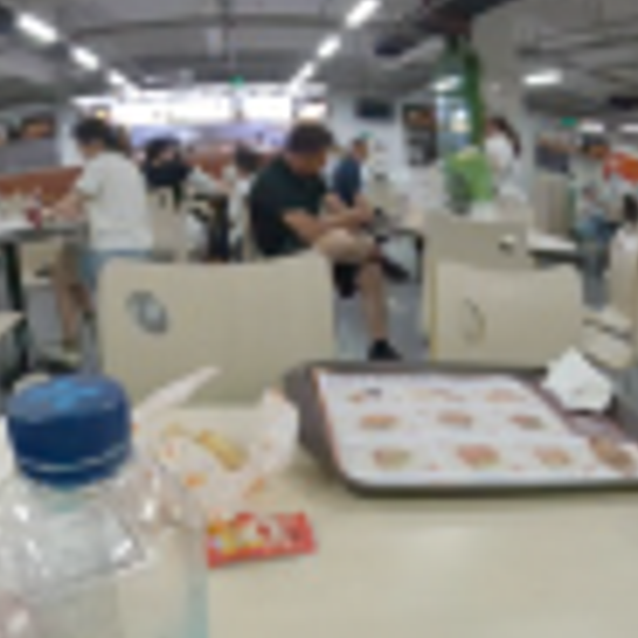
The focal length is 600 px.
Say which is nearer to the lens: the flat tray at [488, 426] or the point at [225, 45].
The flat tray at [488, 426]

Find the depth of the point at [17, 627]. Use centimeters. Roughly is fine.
13 cm

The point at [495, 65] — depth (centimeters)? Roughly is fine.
672 cm

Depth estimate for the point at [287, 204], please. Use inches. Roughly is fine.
109 in

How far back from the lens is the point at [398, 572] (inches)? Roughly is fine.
15 in

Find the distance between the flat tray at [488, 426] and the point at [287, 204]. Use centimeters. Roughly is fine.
226 cm

